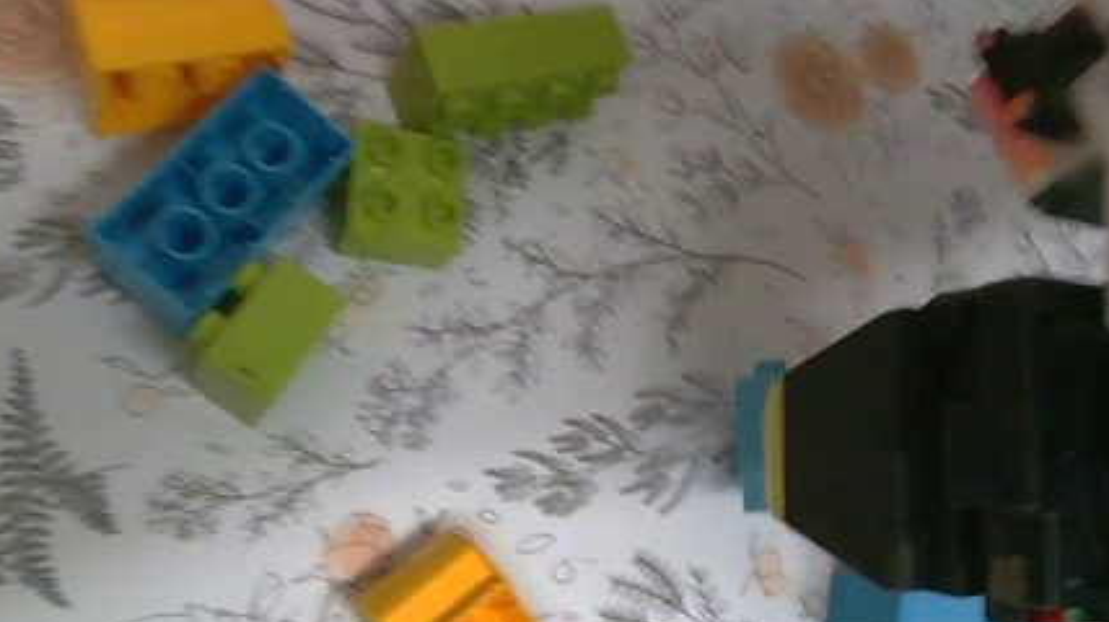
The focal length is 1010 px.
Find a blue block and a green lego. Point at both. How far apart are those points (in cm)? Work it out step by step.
Blue block: at (265, 154), depth ≈ 25.8 cm
Green lego: at (483, 76), depth ≈ 27.1 cm
Offset in the image plane ≈ 6.0 cm
Depth offset = 27.1 - 25.8 = 1.3 cm
Distance = √(offset in the image plane² + depth offset²) = √(6.0² + 1.3²) = 6.1 cm
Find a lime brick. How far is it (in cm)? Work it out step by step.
Location: (402, 206)
Edge pixels: (396, 263), (418, 132)
Apparent size = √((418 - 396)² + (263 - 132)²) = 133 px
True size ≈ 3.6 cm
Distance = focal length × true size / apparent size = 1010 × 3.6 / 133 = 27.3 cm
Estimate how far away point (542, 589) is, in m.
0.276
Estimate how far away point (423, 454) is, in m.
0.272
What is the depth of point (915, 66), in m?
0.390
